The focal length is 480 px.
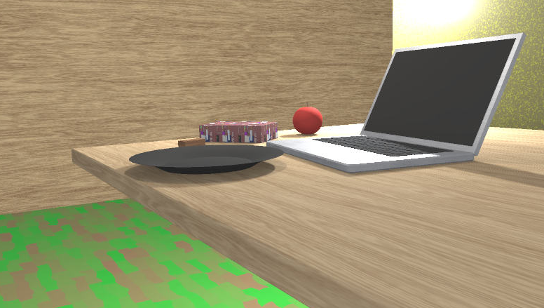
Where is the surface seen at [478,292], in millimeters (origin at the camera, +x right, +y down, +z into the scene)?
(116, 78, 271)

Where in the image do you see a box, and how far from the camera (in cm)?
(239, 132), 101.4 cm

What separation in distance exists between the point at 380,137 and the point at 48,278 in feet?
5.486

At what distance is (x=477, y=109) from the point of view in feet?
2.417

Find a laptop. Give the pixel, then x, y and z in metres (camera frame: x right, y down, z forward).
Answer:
(423, 109), at (0.269, -0.079, 0.851)

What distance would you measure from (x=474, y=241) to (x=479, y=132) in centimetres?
40.5

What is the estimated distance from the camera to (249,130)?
3.294 feet

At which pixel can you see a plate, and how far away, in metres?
(207, 158), 0.781 metres

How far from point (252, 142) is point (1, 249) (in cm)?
198.0

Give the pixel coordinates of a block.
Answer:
[191, 142]

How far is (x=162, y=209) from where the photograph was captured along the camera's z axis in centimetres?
54.9

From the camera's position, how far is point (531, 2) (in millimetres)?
1099

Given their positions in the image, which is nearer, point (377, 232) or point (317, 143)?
point (377, 232)

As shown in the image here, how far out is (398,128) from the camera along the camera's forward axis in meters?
0.895

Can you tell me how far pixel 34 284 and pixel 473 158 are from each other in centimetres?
185.0

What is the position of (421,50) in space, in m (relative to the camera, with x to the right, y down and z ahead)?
(0.288, -0.200, 0.925)

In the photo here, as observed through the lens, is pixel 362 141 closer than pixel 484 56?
No

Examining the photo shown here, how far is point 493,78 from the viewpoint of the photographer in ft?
2.403

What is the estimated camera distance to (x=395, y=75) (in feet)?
3.191

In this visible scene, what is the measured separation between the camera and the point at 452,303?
259 millimetres

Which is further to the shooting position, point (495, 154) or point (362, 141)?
point (362, 141)
